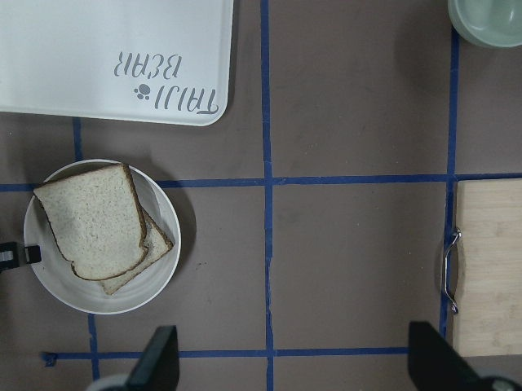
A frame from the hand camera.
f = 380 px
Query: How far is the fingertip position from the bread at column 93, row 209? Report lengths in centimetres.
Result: 37.0
